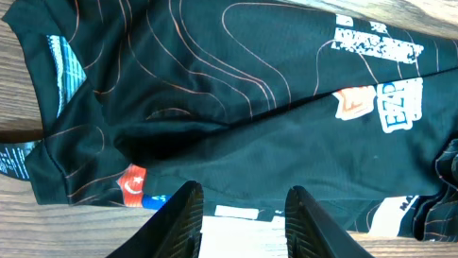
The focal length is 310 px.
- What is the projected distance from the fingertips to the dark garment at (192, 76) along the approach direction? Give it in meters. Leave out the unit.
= 0.082
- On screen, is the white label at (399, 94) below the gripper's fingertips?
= No
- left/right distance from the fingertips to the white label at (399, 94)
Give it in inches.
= right: 3.6
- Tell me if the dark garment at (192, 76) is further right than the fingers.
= No
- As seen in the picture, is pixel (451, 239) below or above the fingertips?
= Below
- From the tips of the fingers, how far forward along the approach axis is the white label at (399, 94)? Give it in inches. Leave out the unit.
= 3.5
